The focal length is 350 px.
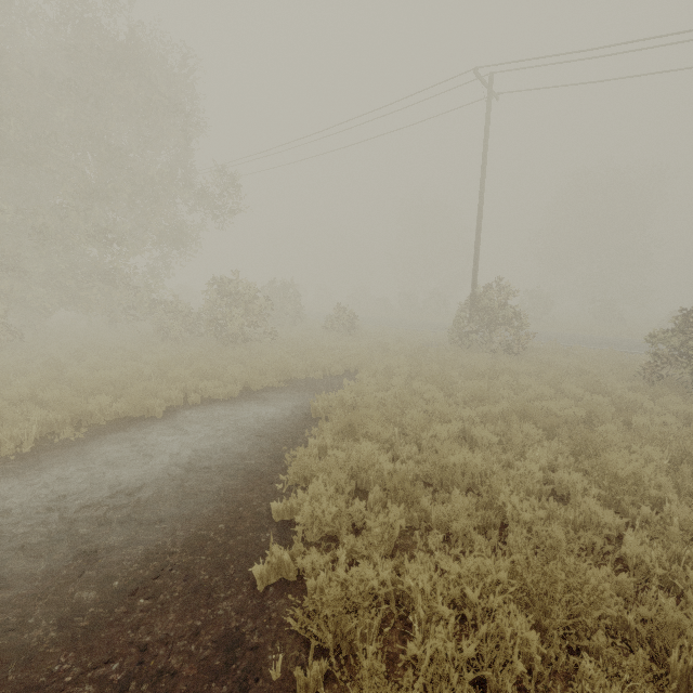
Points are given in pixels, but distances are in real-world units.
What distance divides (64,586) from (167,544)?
3.29ft

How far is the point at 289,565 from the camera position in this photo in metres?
3.78

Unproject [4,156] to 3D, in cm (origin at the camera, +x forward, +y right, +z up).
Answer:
(1268, -1250, 695)

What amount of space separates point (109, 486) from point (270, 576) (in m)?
3.47

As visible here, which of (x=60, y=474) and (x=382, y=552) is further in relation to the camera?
(x=60, y=474)

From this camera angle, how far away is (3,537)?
4395 mm

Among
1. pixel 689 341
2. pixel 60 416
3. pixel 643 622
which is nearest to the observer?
pixel 643 622

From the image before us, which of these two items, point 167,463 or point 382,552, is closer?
point 382,552

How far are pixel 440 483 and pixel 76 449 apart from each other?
6.79 metres

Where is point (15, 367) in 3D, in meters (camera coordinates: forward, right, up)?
(10.49, -10.02, -0.64)

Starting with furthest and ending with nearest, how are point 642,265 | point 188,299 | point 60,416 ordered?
point 642,265 > point 188,299 > point 60,416

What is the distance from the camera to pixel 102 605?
137 inches

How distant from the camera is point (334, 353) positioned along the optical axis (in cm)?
1555

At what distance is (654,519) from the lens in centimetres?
476

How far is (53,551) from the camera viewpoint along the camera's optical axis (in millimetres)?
4176

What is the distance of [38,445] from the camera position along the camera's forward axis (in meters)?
6.69

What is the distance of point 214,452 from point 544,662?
227 inches

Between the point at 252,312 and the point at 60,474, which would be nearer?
the point at 60,474

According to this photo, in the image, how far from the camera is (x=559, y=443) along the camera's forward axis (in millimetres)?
7223

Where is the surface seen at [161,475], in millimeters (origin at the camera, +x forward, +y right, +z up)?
(5898, -3143, -2203)
